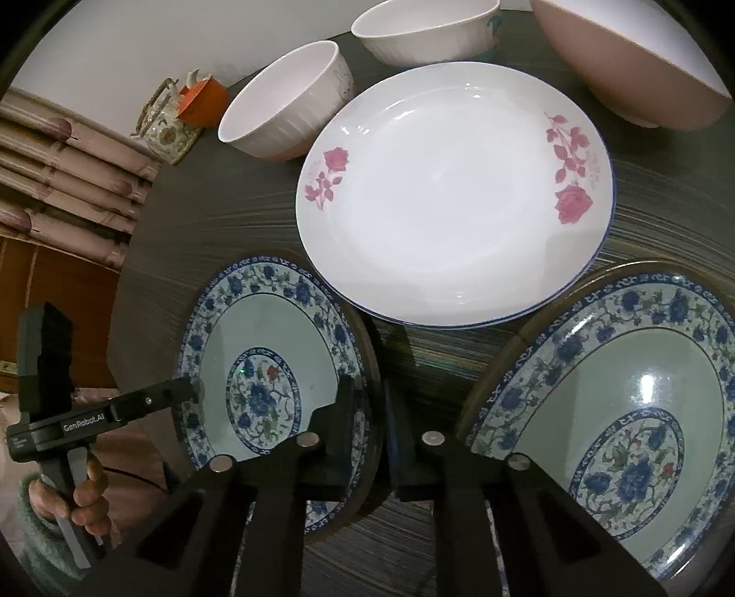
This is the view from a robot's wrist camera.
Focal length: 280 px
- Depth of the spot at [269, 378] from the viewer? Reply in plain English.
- Its depth is about 16.4 centimeters.
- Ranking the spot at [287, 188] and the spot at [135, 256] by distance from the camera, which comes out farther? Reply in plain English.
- The spot at [135, 256].
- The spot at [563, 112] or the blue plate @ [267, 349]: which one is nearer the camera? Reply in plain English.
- The spot at [563, 112] is the nearer one.
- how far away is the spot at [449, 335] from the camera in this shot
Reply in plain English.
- I'd say 12.7 centimeters.
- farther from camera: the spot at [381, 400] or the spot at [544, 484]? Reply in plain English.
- The spot at [381, 400] is further.
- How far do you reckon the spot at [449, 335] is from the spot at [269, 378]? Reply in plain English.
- roughly 11.0 centimeters
